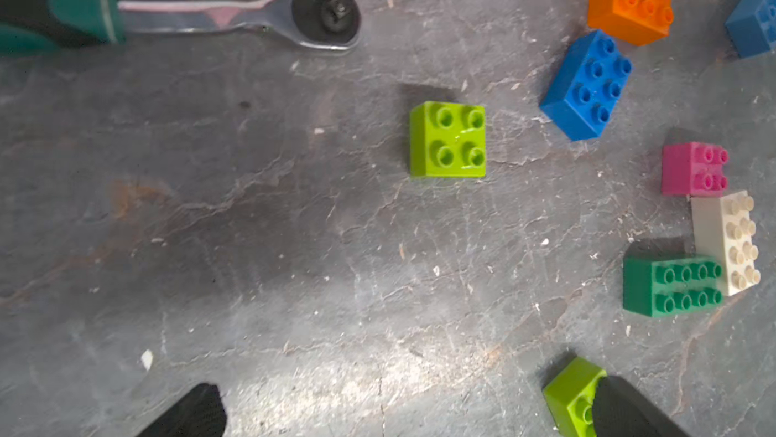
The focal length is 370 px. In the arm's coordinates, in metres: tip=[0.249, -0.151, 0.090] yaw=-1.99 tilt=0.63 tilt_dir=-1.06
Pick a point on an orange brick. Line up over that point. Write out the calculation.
Orange brick: pixel (631, 14)
Spot straight below the gripper: (333, 320)
Offset right in the image ≈ 0.170 m
Offset up in the image ≈ 0.152 m
Image right, in the arm's axes = (cos(yaw), sin(yaw)) = (cos(-1.99), sin(-1.99)) = (-0.407, -0.913)
Image up, in the arm's axes = (-sin(yaw), cos(yaw)) = (0.913, -0.407)
Move = offset right × image right + offset up × image up = 0.170 × (-0.407, -0.913) + 0.152 × (0.913, -0.407) = (0.070, -0.217) m
Goal = tip + move = (0.249, -0.151) + (0.070, -0.217) = (0.319, -0.368) m
Distance to move = √(0.070² + (-0.217)²) = 0.228 m
Lined up before moving (within 0.02 m)? 0.228 ≥ 0.02, so no
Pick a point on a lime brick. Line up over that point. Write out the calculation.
Lime brick: pixel (447, 127)
Spot straight below the gripper: (333, 320)
Offset right in the image ≈ 0.044 m
Offset up in the image ≈ 0.081 m
Image right, in the arm's axes = (cos(yaw), sin(yaw)) = (cos(-1.99), sin(-1.99)) = (-0.407, -0.913)
Image up, in the arm's axes = (-sin(yaw), cos(yaw)) = (0.913, -0.407)
Move = offset right × image right + offset up × image up = 0.044 × (-0.407, -0.913) + 0.081 × (0.913, -0.407) = (0.056, -0.073) m
Goal = tip + move = (0.249, -0.151) + (0.056, -0.073) = (0.305, -0.224) m
Distance to move = √(0.056² + (-0.073)²) = 0.092 m
Lined up before moving (within 0.02 m)? 0.092 ≥ 0.02, so no
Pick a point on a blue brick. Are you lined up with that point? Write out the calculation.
Blue brick: pixel (583, 94)
Spot straight below the gripper: (333, 320)
Offset right in the image ≈ 0.131 m
Offset up in the image ≈ 0.104 m
Image right, in the arm's axes = (cos(yaw), sin(yaw)) = (cos(-1.99), sin(-1.99)) = (-0.407, -0.913)
Image up, in the arm's axes = (-sin(yaw), cos(yaw)) = (0.913, -0.407)
Move = offset right × image right + offset up × image up = 0.131 × (-0.407, -0.913) + 0.104 × (0.913, -0.407) = (0.042, -0.162) m
Goal = tip + move = (0.249, -0.151) + (0.042, -0.162) = (0.291, -0.313) m
Distance to move = √(0.042² + (-0.162)²) = 0.167 m
Lined up (within 0.02 m)? 0.167 ≥ 0.02, so no
